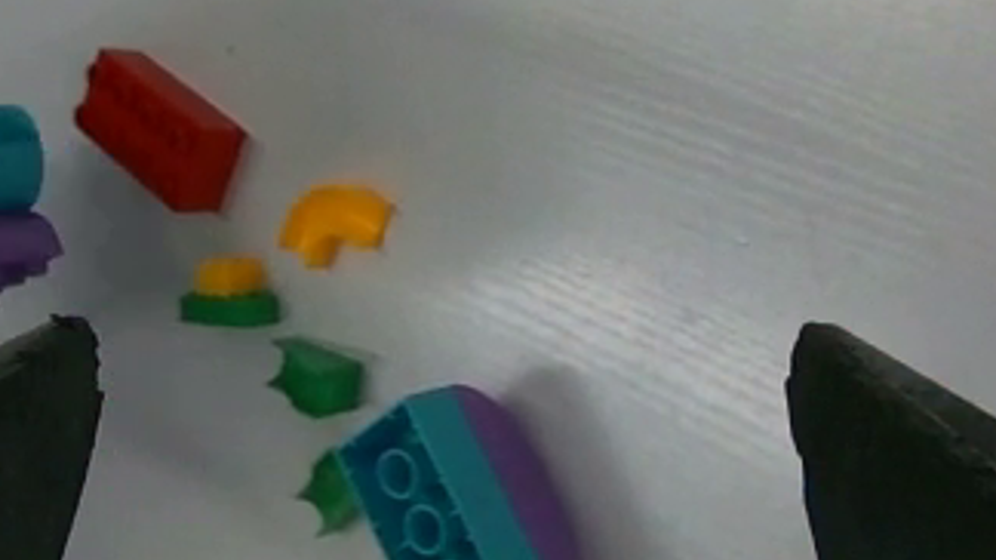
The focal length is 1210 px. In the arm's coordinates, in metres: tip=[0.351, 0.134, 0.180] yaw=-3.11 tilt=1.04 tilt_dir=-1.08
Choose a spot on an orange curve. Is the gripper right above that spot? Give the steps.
Orange curve: at (339, 220)
Spot straight below the gripper: (894, 279)
Gap right in the picture ~ -0.169 m
Gap up in the picture ~ 0.013 m
Picture right, in the arm's axes = (cos(yaw), sin(yaw)) = (cos(-3.11), sin(-3.11)) = (-1.000, -0.032)
Picture up, in the arm's axes = (-sin(yaw), cos(yaw)) = (0.032, -1.000)
Move = gap right * picture right + gap up * picture up = -0.169 * (-1.000, -0.032) + 0.013 * (0.032, -1.000) = (0.169, -0.008) m
Target = tip + move = (0.351, 0.134) + (0.169, -0.008) = (0.520, 0.126) m
Length of the move = sqrt(0.169**2 + (-0.008)**2) = 0.169 m
Lined up (within 0.02 m)? 0.169 >= 0.02, so no
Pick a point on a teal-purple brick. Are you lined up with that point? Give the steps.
Teal-purple brick: at (459, 518)
Spot straight below the gripper: (894, 279)
Gap right in the picture ~ -0.101 m
Gap up in the picture ~ -0.063 m
Picture right, in the arm's axes = (cos(yaw), sin(yaw)) = (cos(-3.11), sin(-3.11)) = (-1.000, -0.032)
Picture up, in the arm's axes = (-sin(yaw), cos(yaw)) = (0.032, -1.000)
Move = gap right * picture right + gap up * picture up = -0.101 * (-1.000, -0.032) + (-0.063) * (0.032, -1.000) = (0.099, 0.066) m
Target = tip + move = (0.351, 0.134) + (0.099, 0.066) = (0.450, 0.200) m
Length of the move = sqrt(0.099**2 + 0.066**2) = 0.119 m
Lined up (within 0.02 m)? 0.119 >= 0.02, so no
